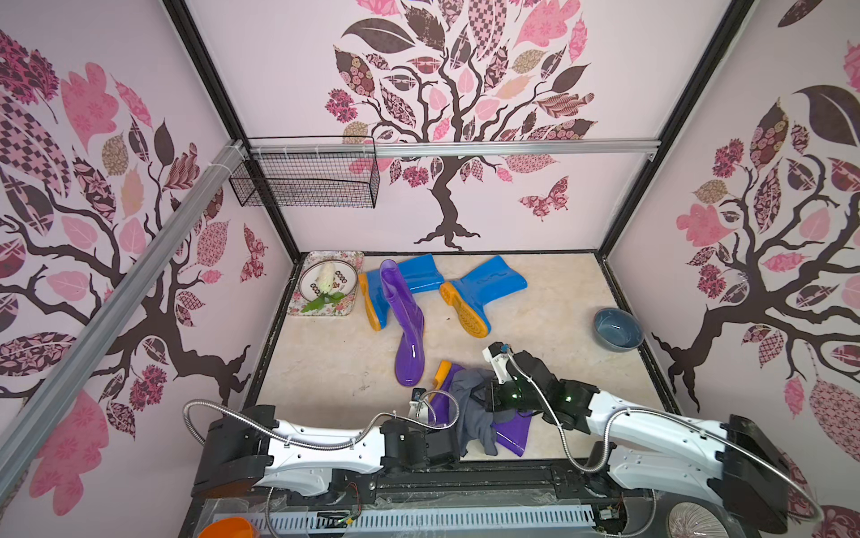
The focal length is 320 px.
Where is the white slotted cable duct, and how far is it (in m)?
(284, 522), 0.708 m
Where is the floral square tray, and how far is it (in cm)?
(326, 284), 108.3 cm
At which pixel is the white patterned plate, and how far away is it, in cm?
(346, 279), 113.9 cm
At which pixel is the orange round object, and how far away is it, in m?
(234, 527), 0.644 m
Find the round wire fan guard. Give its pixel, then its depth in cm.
(690, 519), 69.0 cm
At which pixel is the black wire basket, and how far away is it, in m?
(313, 167), 0.948 m
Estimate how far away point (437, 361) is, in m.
0.956
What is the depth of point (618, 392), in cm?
89.8
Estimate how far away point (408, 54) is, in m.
0.775
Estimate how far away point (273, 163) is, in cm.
93.4
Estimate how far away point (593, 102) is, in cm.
86.6
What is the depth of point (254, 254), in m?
1.004
